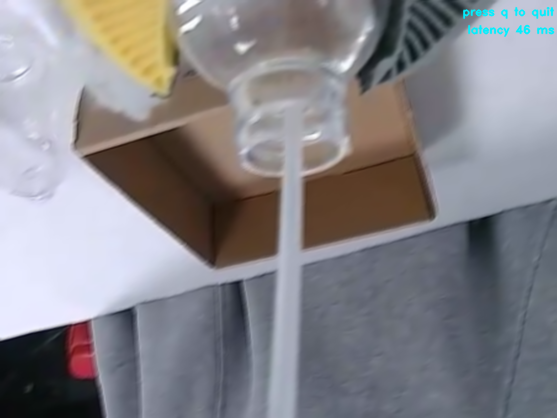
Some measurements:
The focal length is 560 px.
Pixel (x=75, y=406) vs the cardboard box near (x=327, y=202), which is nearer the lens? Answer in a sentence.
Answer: Comparing pixel (x=75, y=406) and the cardboard box near (x=327, y=202), the smaller distance from the camera belongs to the cardboard box near (x=327, y=202).
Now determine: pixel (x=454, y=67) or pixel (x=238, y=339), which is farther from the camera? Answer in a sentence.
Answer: Between pixel (x=454, y=67) and pixel (x=238, y=339), the object deeper in the scene is pixel (x=238, y=339).
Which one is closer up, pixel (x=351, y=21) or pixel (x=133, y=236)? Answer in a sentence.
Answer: Out of pixel (x=351, y=21) and pixel (x=133, y=236), closest to the camera is pixel (x=351, y=21).
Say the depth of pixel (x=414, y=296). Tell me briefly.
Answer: The depth of pixel (x=414, y=296) is 44.6 centimeters.
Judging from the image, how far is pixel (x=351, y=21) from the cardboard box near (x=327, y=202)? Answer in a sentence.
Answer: The cardboard box near (x=327, y=202) lies at a distance from pixel (x=351, y=21) of about 29.1 centimeters.
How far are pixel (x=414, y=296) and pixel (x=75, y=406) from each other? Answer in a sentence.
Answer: Taking depth into account, pixel (x=414, y=296) and pixel (x=75, y=406) are 189.1 centimeters apart.
